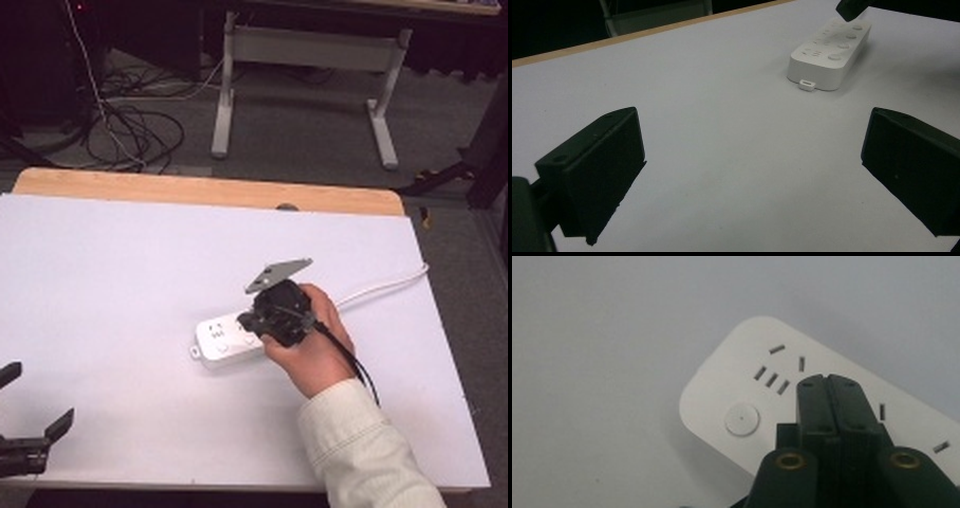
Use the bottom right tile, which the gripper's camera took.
Please tell me the depth of the round button @ (742, 421) as seen from the camera.
Roughly 15 cm.
4 cm: is the round button @ (742, 421) wider than that? Answer yes or no.
No.
